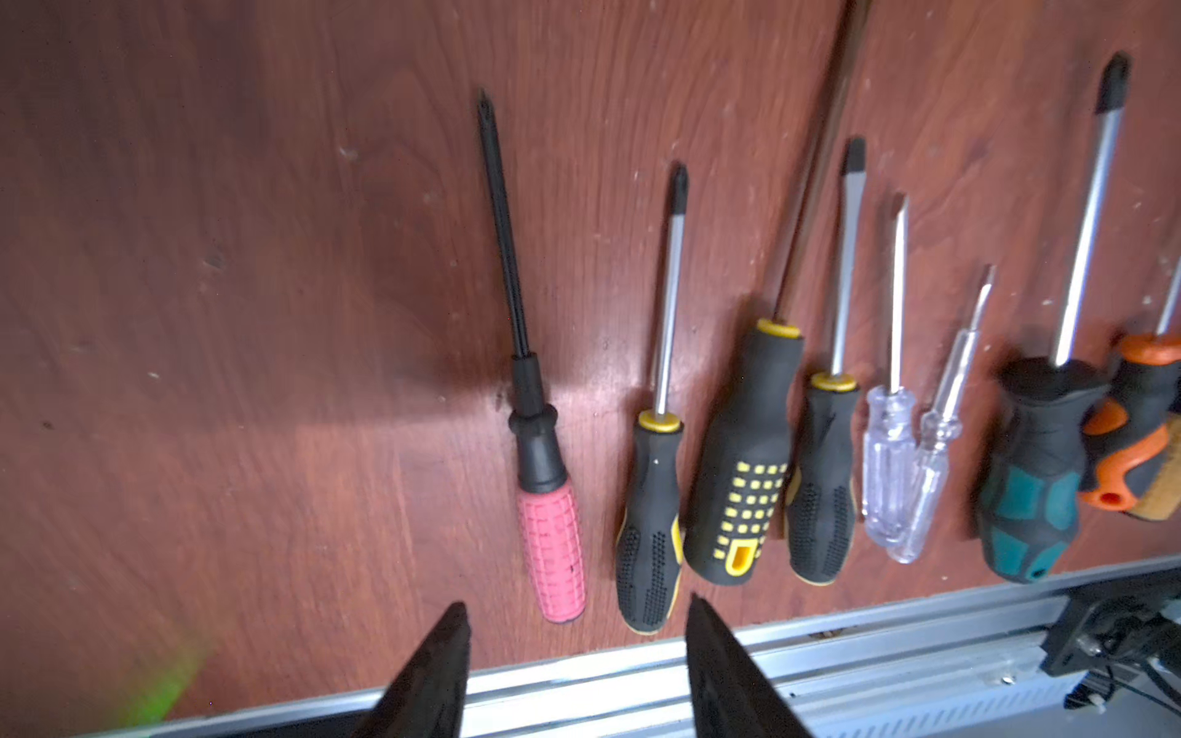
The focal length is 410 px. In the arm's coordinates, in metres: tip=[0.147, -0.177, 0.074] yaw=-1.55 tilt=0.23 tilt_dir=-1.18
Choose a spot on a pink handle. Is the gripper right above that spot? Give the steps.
Pink handle: pixel (547, 511)
Where the gripper would land: (553, 480)
Gap right in the image ≈ -0.003 m
Gap up in the image ≈ -0.010 m
Image right, in the arm's axes = (cos(yaw), sin(yaw)) = (cos(-1.55), sin(-1.55)) = (0.021, -1.000)
Image up, in the arm's axes = (-sin(yaw), cos(yaw)) = (1.000, 0.021)
Move = gap right * image right + gap up * image up = -0.003 * (0.021, -1.000) + (-0.010) * (1.000, 0.021) = (-0.010, 0.003) m
Goal = tip + move = (0.147, -0.177) + (-0.010, 0.003) = (0.137, -0.174) m
Distance to move = sqrt((-0.010)^2 + 0.003^2) = 0.010 m
Lined up (within 0.02 m)? 0.010 < 0.02, so yes
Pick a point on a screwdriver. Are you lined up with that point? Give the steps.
Screwdriver: pixel (1027, 505)
Where the gripper would land: (553, 480)
Gap right in the image ≈ 0.206 m
Gap up in the image ≈ -0.036 m
Image right, in the arm's axes = (cos(yaw), sin(yaw)) = (cos(-1.55), sin(-1.55)) = (0.021, -1.000)
Image up, in the arm's axes = (-sin(yaw), cos(yaw)) = (1.000, 0.021)
Move = gap right * image right + gap up * image up = 0.206 * (0.021, -1.000) + (-0.036) * (1.000, 0.021) = (-0.032, -0.207) m
Goal = tip + move = (0.147, -0.177) + (-0.032, -0.207) = (0.115, -0.384) m
Distance to move = sqrt((-0.032)^2 + (-0.207)^2) = 0.209 m
Lined up (within 0.02 m)? 0.209 >= 0.02, so no
